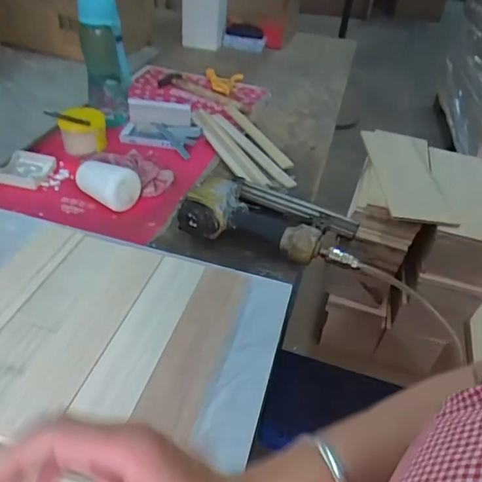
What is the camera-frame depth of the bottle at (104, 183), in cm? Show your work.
Opposite edges: (77, 167), (138, 198)
Physical span parallel to the image plane: about 10.6 cm
Span in the image = sqrt((138 - 77)^2 + (198 - 167)^2) = 68 px
Focal length: about 440 px
Depth = focal length * physical span / span in the image = 440 * 10.6 / 68 = 68.6 cm
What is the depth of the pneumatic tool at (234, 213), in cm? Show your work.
Opposite edges: (187, 193), (353, 237)
Physical span parallel to the image plane: about 25.2 cm
Span in the image = sqrt((353 - 187)^2 + (237 - 193)^2) = 172 px
Depth = focal length * physical span / span in the image = 440 * 25.2 / 172 = 64.5 cm
